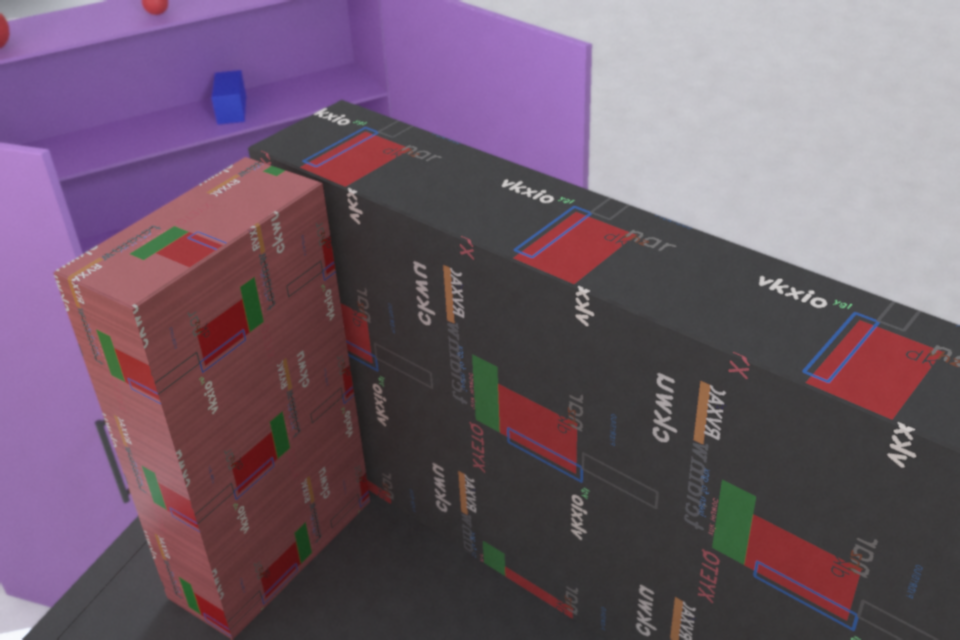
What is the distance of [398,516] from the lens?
1.594 feet

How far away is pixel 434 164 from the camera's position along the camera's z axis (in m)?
0.400

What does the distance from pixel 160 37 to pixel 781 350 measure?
5.446 feet

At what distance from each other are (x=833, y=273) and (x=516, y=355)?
100.92 inches

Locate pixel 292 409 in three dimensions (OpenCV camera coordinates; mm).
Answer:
(-75, 36, 418)

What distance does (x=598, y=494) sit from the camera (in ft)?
1.251

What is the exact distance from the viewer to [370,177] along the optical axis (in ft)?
1.293

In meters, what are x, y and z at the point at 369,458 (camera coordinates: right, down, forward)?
(-0.051, 0.064, 0.482)

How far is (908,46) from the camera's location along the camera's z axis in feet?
12.705

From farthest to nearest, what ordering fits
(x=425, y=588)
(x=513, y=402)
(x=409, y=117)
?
(x=409, y=117) → (x=425, y=588) → (x=513, y=402)

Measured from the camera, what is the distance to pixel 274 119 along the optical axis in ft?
5.853

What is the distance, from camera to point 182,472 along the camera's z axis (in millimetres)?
375

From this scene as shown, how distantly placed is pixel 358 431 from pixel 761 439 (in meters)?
0.205

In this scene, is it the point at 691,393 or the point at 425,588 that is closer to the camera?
the point at 691,393

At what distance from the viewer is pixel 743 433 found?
1.042ft

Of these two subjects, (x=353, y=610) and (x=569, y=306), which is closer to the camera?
(x=569, y=306)

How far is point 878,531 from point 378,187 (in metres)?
0.207

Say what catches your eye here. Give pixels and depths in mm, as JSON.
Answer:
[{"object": "box", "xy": [225, 384], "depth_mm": 379}]
